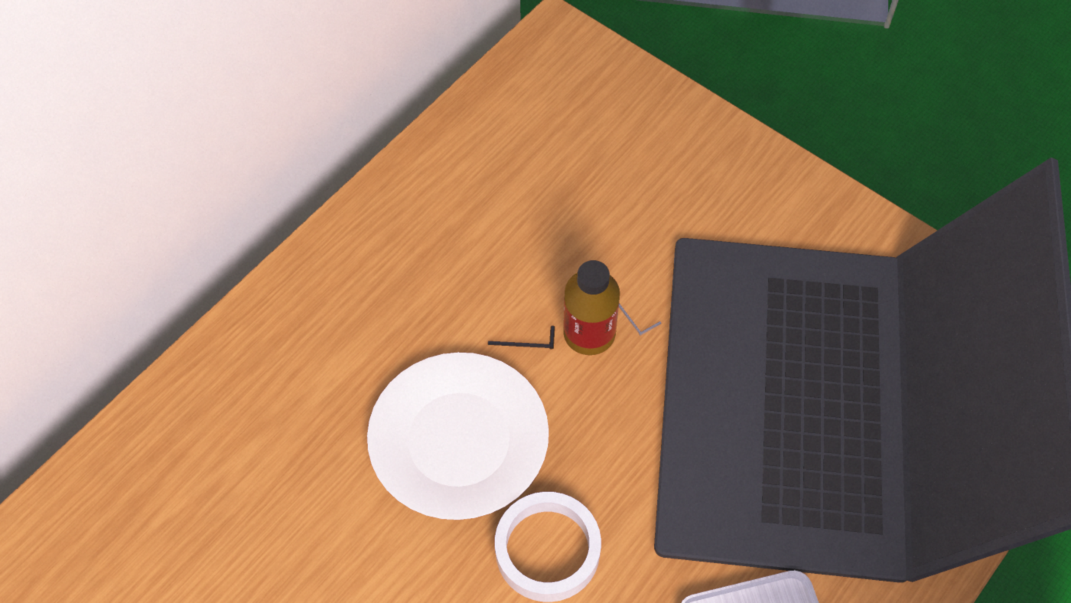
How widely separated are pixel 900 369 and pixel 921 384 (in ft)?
0.133

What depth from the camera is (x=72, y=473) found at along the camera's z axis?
1246 mm

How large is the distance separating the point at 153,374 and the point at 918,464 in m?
0.744

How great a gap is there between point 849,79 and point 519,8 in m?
1.142

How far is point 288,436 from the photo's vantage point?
1.264 metres

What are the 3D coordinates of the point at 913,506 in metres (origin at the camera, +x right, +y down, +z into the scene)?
(0.348, 0.188, 1.201)

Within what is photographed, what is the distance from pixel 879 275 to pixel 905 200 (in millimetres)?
1158

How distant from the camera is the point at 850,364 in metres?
1.286

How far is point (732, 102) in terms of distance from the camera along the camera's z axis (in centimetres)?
254.6

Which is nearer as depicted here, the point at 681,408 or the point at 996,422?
the point at 996,422

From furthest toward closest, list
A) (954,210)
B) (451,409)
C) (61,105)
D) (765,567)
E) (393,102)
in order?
(954,210) > (393,102) > (451,409) > (765,567) > (61,105)

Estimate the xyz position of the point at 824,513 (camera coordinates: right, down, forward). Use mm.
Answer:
(268, 197, 1210)

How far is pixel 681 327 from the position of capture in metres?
1.308

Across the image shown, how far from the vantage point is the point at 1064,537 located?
2.112 meters

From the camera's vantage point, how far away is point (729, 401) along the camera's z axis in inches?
49.91

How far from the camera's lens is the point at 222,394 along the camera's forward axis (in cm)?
128.6

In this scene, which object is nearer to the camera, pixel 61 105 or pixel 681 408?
pixel 61 105
